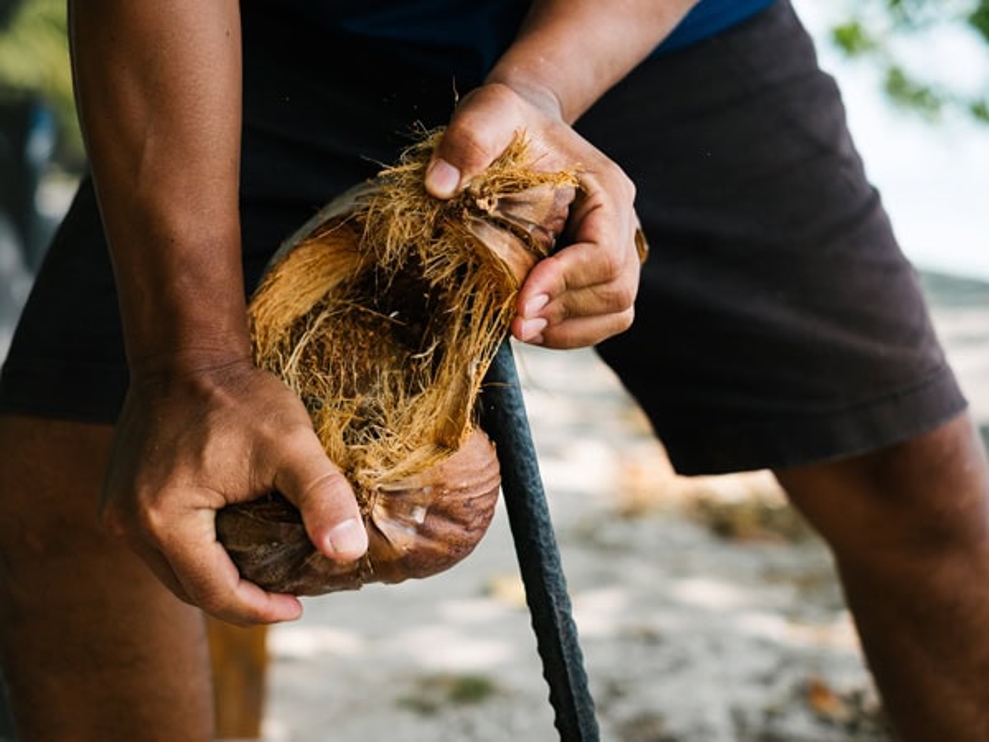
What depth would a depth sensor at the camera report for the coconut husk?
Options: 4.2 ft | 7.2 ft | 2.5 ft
4.2 ft
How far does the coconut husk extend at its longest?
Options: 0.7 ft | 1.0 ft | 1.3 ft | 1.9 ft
1.0 ft
